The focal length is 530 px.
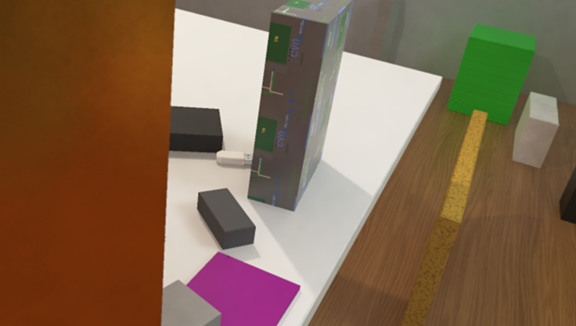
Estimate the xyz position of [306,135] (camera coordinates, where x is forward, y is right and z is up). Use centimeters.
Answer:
(58.9, 2.0, 3.0)

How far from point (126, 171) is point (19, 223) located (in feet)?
0.169

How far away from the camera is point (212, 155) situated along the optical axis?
73.0cm

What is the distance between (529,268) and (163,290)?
1736 mm

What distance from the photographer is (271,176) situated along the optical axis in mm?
624

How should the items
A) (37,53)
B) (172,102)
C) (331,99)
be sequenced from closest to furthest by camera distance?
(37,53) → (331,99) → (172,102)

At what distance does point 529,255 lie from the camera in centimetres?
193.2

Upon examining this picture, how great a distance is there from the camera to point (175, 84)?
93.4cm

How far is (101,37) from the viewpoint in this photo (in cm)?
21.3

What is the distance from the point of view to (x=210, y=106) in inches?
34.35

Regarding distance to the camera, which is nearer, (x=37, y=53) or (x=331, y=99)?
(x=37, y=53)

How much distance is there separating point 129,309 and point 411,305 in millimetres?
1124

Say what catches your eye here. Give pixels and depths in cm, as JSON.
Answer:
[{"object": "block", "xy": [225, 218], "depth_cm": 56.3}, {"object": "tile", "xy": [243, 299], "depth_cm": 49.0}, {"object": "plug", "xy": [233, 158], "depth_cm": 70.9}, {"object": "box", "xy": [297, 95], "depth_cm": 57.1}]

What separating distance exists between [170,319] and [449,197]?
98.5cm

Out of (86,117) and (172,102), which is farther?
(172,102)

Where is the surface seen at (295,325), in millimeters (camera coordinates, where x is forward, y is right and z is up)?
(478, 7, -146)

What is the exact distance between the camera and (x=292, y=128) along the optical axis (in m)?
0.589

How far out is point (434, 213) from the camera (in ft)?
6.838
